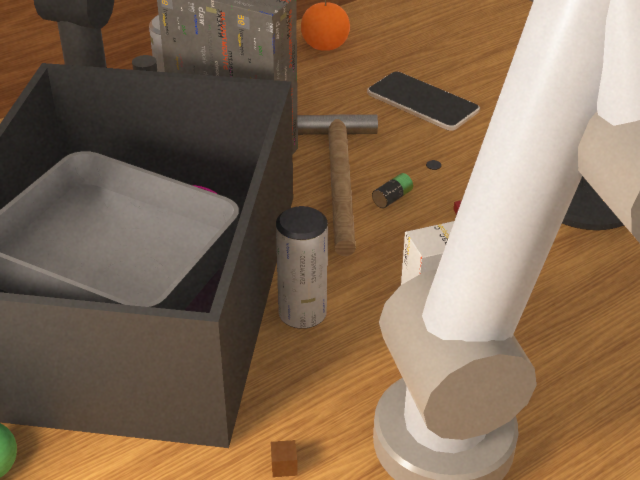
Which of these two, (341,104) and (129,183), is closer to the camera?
(129,183)

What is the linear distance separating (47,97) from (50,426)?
41.5cm

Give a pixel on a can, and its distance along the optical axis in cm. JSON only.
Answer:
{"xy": [302, 266], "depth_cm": 103.1}

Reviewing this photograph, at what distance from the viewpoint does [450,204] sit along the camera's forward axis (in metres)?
1.265

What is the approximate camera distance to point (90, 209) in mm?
1087

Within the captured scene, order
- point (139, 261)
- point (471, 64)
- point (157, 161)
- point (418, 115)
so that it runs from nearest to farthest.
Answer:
point (139, 261)
point (157, 161)
point (418, 115)
point (471, 64)

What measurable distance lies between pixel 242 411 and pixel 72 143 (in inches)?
17.62

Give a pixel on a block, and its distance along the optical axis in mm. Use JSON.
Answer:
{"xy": [284, 458], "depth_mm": 931}

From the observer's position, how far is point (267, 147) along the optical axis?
1.061 meters

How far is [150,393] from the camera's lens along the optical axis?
0.932 metres

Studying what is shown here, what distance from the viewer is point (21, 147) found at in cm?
113.3

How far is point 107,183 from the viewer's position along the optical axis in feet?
3.650

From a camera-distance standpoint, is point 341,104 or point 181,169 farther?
point 341,104

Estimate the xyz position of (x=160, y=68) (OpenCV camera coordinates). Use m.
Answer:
(-0.221, -0.238, 1.394)

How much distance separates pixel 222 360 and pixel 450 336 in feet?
0.674

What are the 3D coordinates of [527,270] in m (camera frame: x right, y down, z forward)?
(0.164, 0.024, 0.795)

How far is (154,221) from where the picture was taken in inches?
42.56

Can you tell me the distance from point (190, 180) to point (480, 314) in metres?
0.553

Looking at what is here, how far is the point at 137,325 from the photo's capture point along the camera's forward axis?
0.876 metres
